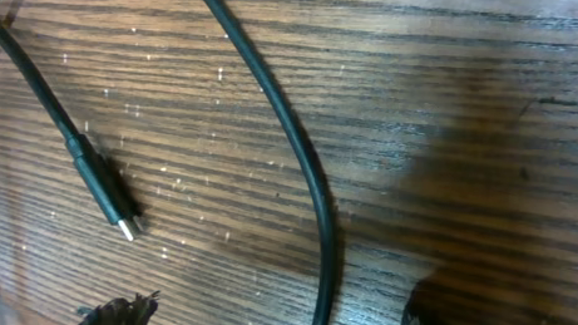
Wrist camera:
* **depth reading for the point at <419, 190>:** 9 cm
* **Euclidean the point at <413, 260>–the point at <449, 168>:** 2 cm
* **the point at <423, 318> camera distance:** 8 cm
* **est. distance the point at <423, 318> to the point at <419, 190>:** 3 cm
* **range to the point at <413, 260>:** 10 cm
